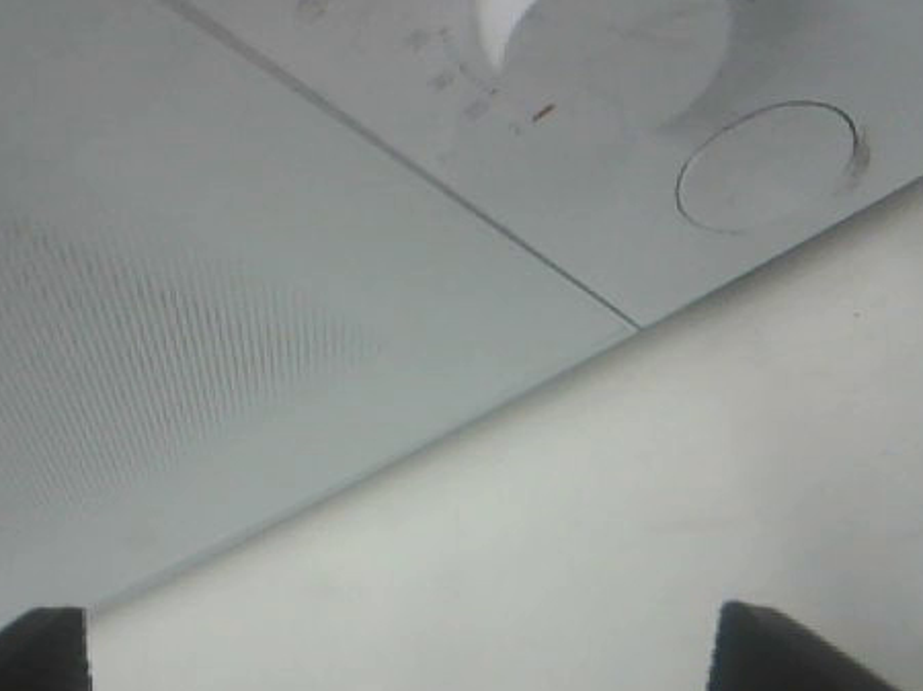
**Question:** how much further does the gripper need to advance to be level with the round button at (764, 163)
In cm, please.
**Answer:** Approx. 9.7cm.

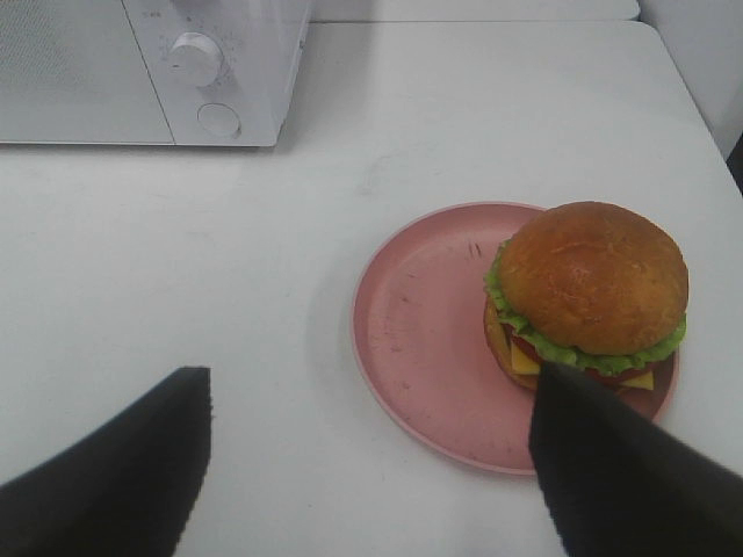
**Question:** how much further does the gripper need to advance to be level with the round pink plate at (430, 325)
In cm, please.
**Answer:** Approx. 26.2cm.

